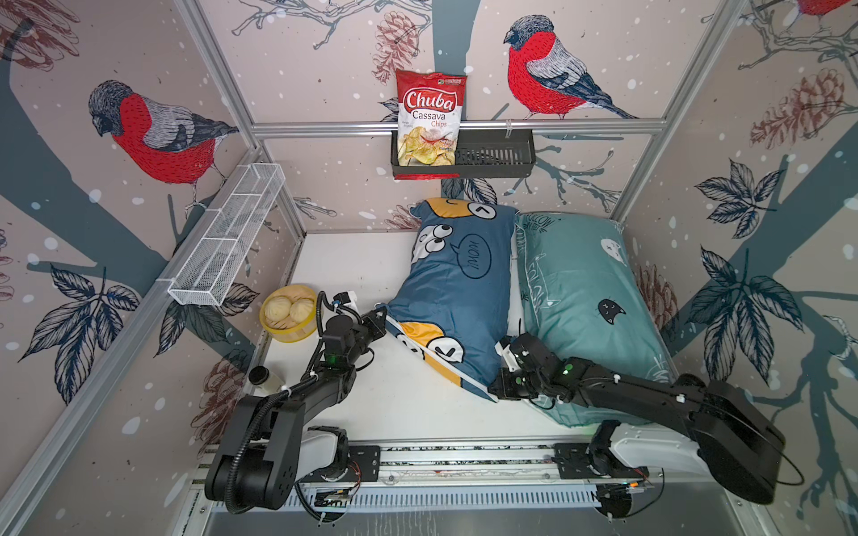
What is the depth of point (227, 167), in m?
0.88
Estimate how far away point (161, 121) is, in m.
0.68
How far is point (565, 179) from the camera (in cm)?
112.8
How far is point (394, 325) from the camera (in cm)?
86.6
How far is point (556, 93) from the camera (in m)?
0.91
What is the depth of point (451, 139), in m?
0.88
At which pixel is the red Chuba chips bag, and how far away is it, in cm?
(431, 105), 84.5 cm
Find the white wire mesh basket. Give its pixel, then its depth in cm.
(207, 278), 71.0 cm
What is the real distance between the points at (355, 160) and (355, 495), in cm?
91.2
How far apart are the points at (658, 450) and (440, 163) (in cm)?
77.2
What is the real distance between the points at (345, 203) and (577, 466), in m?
1.04
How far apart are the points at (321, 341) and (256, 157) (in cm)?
61.8
